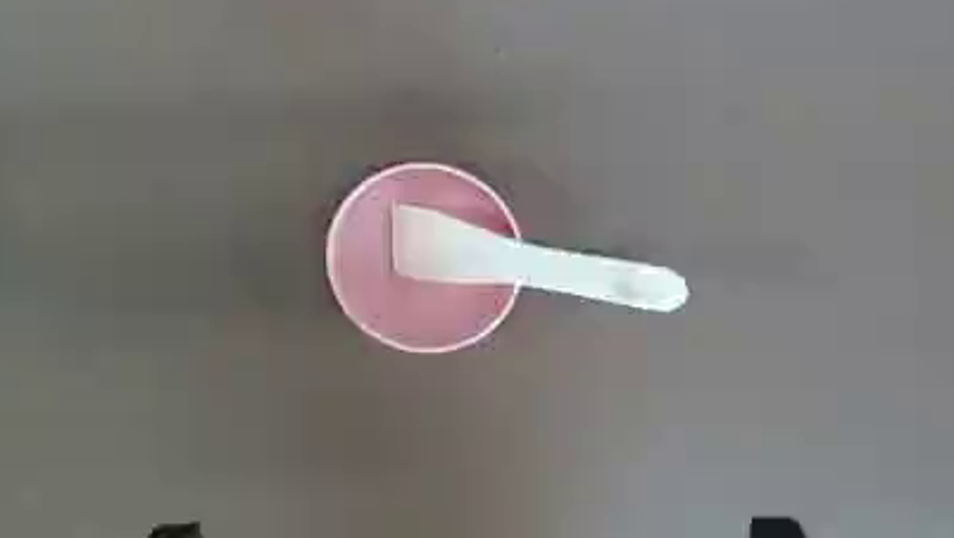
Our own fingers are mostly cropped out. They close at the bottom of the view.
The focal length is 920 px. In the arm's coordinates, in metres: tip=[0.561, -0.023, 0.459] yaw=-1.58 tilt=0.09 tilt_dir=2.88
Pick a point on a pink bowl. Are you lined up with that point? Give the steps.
Pink bowl: pixel (415, 317)
Spot straight below the gripper: (540, 148)
Gap right in the picture ≈ -0.080 m
Gap up in the picture ≈ -0.104 m
Picture right, in the arm's axes = (cos(yaw), sin(yaw)) = (cos(-1.58), sin(-1.58)) = (-0.009, -1.000)
Picture up, in the arm's axes = (-sin(yaw), cos(yaw)) = (1.000, -0.009)
Move = gap right × picture right + gap up × picture up = -0.080 × (-0.009, -1.000) + (-0.104) × (1.000, -0.009) = (-0.103, 0.081) m
Goal = tip + move = (0.561, -0.023) + (-0.103, 0.081) = (0.458, 0.058) m
Length of the move = √((-0.103)² + 0.081²) = 0.131 m
Lined up (within 0.02 m)? 0.131 ≥ 0.02, so no
